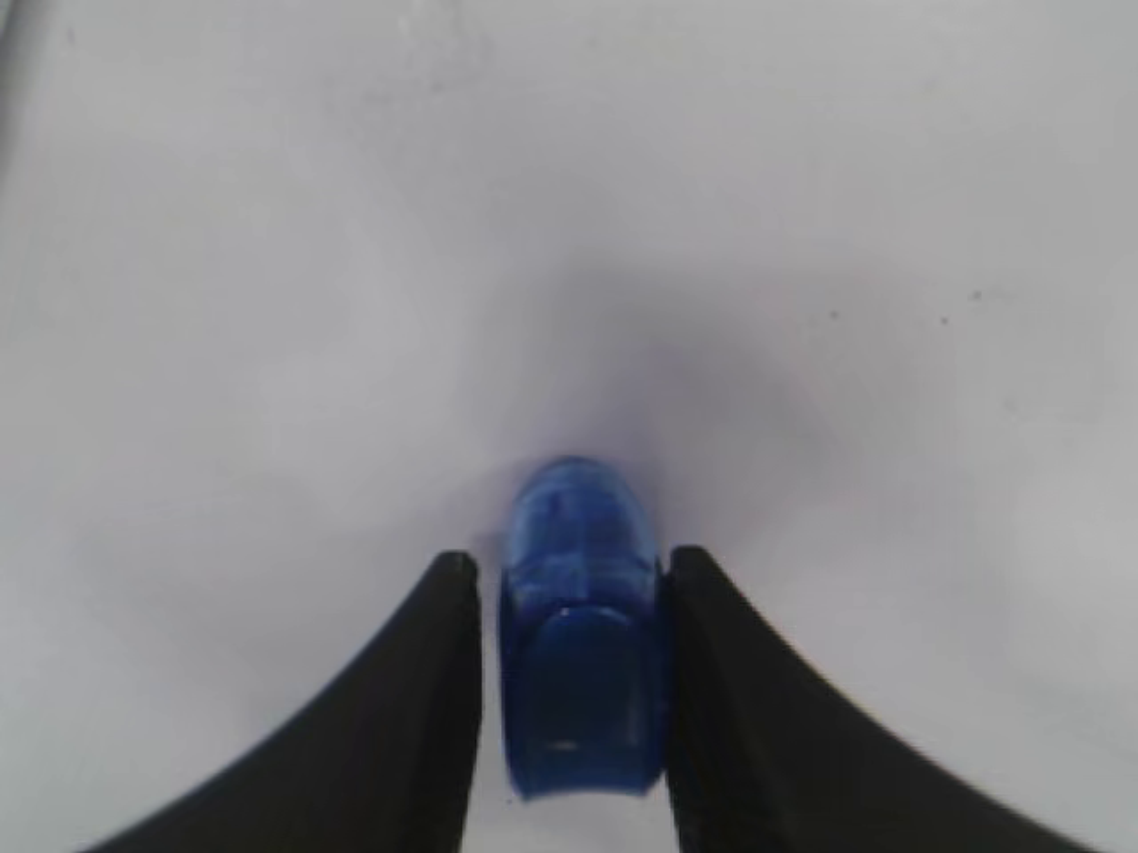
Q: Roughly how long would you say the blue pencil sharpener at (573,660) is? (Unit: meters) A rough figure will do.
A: It's 0.04 metres long.
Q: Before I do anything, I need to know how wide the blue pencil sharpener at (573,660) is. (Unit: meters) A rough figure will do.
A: I'd put it at 0.02 metres.
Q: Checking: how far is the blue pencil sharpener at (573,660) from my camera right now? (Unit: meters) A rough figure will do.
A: It's about 0.10 metres away.
